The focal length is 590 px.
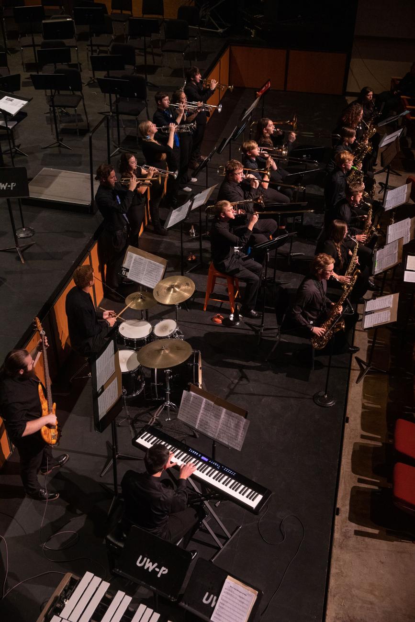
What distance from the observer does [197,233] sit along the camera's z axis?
879cm

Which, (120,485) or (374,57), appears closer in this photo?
(120,485)

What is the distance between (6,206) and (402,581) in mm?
6242

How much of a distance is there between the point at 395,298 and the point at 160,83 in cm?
767

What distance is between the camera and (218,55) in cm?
1269

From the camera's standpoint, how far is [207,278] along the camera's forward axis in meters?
7.97

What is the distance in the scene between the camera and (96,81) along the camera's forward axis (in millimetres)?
11688

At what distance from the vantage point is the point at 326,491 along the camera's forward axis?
5375 millimetres

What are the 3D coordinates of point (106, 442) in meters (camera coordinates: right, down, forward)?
(-0.97, 1.27, 5.74)

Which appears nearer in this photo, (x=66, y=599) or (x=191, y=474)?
(x=66, y=599)

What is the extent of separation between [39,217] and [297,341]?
3.64m

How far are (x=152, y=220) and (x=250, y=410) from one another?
376cm

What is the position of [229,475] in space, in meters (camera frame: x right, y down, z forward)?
(0.17, 1.32, 4.74)

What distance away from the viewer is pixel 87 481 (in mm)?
5391

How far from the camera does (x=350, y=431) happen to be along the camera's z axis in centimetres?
609

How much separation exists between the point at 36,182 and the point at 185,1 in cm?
805

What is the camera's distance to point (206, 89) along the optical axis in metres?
10.2

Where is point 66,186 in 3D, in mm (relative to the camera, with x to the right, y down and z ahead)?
(-1926, -1701, 8078)

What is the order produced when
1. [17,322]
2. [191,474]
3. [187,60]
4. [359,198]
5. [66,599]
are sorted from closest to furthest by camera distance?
[66,599] < [191,474] < [17,322] < [359,198] < [187,60]

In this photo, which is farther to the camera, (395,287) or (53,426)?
(395,287)

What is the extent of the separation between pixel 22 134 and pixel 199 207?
11.5ft

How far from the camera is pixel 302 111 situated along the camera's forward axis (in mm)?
12930

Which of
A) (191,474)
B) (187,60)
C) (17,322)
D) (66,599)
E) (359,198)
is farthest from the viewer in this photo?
(187,60)
